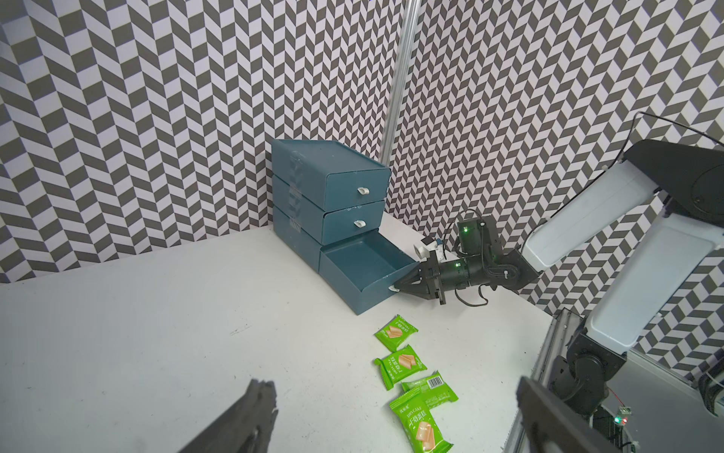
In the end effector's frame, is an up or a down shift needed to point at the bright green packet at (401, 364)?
Down
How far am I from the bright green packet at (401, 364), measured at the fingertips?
0.371 m
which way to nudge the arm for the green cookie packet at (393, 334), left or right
Right
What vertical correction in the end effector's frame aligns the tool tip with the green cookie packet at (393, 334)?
0.278 m down
